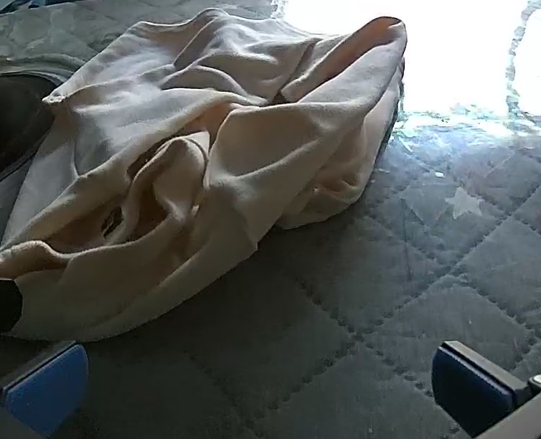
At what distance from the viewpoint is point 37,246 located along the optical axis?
0.205 m

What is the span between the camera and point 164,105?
28.4cm

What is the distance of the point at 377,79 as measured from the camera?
0.263 metres

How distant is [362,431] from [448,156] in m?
0.180

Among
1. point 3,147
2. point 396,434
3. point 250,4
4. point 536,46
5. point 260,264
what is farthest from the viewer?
point 250,4

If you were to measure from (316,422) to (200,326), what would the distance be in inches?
2.51

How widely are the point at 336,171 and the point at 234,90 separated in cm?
11.0

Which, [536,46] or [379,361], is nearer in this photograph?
[379,361]

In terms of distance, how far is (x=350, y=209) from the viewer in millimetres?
265

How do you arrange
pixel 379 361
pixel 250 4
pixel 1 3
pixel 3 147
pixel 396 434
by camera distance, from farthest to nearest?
pixel 1 3, pixel 250 4, pixel 3 147, pixel 379 361, pixel 396 434

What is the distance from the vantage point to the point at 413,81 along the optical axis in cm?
37.1

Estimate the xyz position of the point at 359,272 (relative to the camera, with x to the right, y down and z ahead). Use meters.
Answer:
(0.039, 0.023, 0.232)

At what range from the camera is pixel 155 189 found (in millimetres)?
213

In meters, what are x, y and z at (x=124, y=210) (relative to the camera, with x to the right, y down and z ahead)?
(-0.063, -0.004, 0.224)

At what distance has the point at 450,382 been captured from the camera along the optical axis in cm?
11.7

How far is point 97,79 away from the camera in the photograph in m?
0.404

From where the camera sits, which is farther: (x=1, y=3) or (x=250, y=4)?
(x=1, y=3)

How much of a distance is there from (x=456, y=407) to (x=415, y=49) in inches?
14.35

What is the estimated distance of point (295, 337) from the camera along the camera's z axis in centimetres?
20.7

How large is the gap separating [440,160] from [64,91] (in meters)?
0.272

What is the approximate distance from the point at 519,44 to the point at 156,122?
1.121 feet

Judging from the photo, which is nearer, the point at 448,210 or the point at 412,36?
the point at 448,210

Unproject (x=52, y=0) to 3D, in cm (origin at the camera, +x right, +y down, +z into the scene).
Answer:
(-57.3, -57.9, 124.1)
